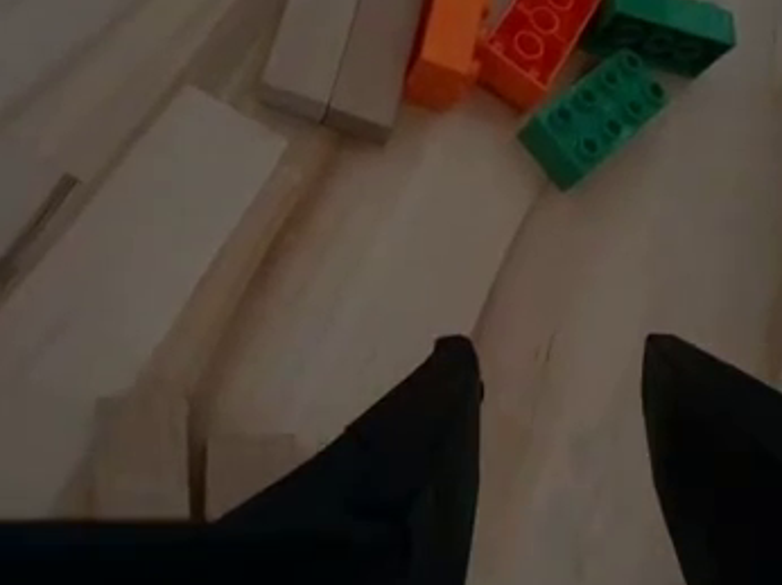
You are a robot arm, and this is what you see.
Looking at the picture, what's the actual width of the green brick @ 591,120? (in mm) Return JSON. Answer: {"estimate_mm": 31}
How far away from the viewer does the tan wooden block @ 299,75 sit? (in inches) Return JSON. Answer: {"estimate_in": 10.6}
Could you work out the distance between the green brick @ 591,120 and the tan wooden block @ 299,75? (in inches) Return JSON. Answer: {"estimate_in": 4.7}
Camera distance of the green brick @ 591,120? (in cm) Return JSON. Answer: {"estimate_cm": 30.8}
